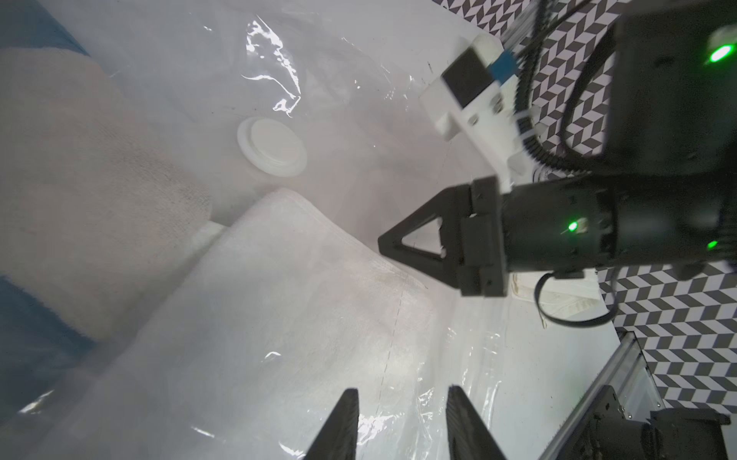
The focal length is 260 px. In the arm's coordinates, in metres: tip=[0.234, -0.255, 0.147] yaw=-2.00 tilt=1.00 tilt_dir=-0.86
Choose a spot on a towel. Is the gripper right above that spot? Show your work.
Towel: at (279, 303)
Where the gripper would land: (295, 371)
Gap right in the picture ~ -0.018 m
Gap up in the picture ~ 0.041 m
Picture right, in the arm's axes = (cos(yaw), sin(yaw)) = (cos(-2.00), sin(-2.00)) = (-0.416, -0.909)
Picture up, in the arm's axes = (-sin(yaw), cos(yaw)) = (0.909, -0.416)
Move = gap right * picture right + gap up * picture up = -0.018 * (-0.416, -0.909) + 0.041 * (0.909, -0.416) = (0.045, -0.001) m
Goal = tip + move = (0.234, -0.255) + (0.045, -0.001) = (0.279, -0.256) m
Length of the move = sqrt(0.045**2 + (-0.001)**2) = 0.045 m
Lined up (within 0.02 m)? 0.045 >= 0.02, so no
